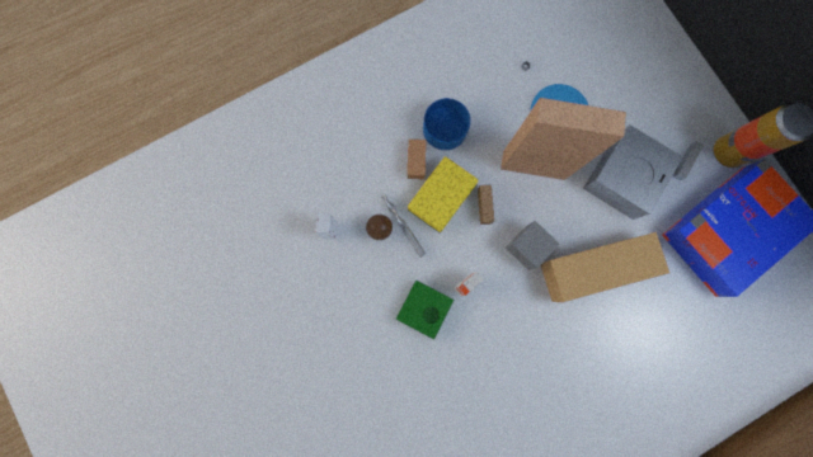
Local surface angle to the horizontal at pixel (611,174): 0 degrees
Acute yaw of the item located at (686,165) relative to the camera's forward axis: 28 degrees
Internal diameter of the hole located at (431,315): 24 mm
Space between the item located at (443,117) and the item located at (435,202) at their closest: 18 mm
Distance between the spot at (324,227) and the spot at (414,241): 139 mm
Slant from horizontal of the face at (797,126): 0 degrees
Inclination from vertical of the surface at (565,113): 90 degrees
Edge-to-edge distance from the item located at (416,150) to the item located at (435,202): 6 mm
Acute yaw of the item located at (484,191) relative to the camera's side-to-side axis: 87 degrees
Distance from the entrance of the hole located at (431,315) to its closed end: 10 mm
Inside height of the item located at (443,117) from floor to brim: 33 mm
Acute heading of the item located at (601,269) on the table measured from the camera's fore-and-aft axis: 71 degrees
